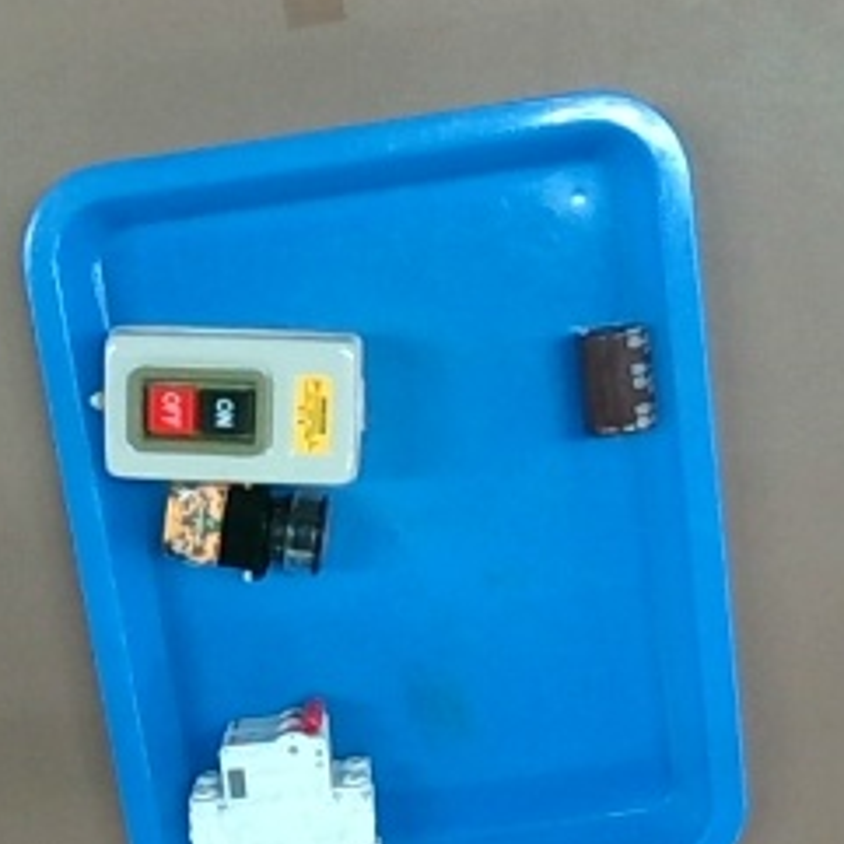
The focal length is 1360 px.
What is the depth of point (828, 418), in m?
0.57
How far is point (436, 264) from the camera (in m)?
0.56
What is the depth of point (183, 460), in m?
0.53
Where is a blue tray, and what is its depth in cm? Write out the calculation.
Position in the image: (513, 635)
Edges: (77, 566), (715, 477)
Span in the image = √((715 − 77)² + (566 − 477)²) = 644 px
Actual span ≈ 26.2 cm
Distance = focal length × actual span ÷ span in the image = 1360 × 26.2 ÷ 644 = 55.3 cm
